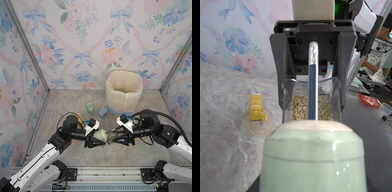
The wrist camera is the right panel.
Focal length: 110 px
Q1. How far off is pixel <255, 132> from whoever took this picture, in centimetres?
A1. It's roughly 41.1 centimetres from the lens.

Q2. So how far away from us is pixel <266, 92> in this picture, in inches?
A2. 23.4 inches, roughly.

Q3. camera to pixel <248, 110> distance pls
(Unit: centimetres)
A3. Its depth is about 48.5 centimetres.

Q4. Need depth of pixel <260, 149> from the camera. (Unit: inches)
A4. That's 14.5 inches.

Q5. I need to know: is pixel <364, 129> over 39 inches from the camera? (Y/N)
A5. N

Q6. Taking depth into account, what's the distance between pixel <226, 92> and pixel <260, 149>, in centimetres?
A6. They're about 31.9 centimetres apart.

